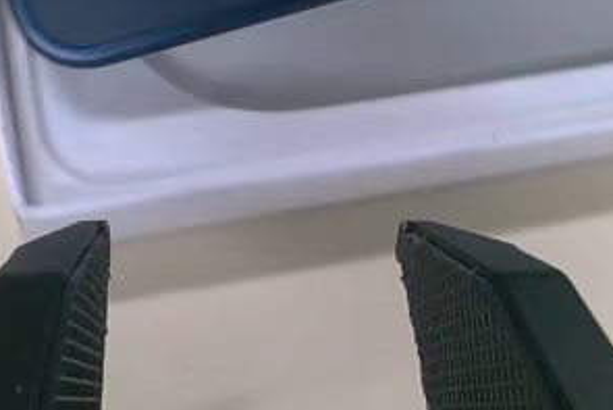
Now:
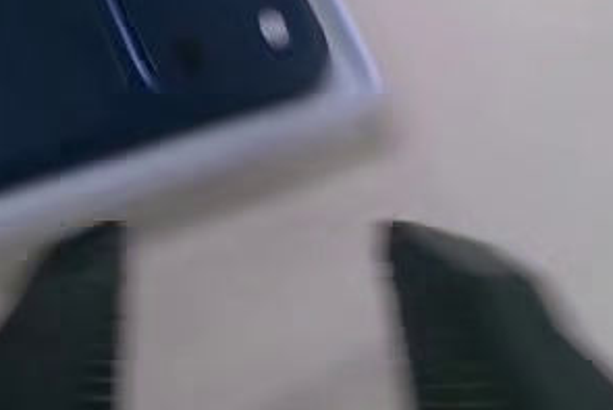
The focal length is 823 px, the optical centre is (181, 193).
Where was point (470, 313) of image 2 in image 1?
on the gripper
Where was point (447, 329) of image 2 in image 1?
on the gripper
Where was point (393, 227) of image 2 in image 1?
on the gripper
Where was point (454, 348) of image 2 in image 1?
on the gripper
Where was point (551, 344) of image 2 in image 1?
on the gripper
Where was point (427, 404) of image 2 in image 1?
on the gripper
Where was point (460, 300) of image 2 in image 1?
on the gripper
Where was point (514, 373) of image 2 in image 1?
on the gripper
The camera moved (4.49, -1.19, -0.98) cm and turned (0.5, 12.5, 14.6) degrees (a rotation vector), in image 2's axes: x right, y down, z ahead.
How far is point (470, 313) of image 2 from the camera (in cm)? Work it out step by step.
Match in image 1: it moves with the camera, so can't triangulate
Depth ≈ 7.5 cm
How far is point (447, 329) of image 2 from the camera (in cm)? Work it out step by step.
Match in image 1: it moves with the camera, so can't triangulate
Depth ≈ 8.0 cm
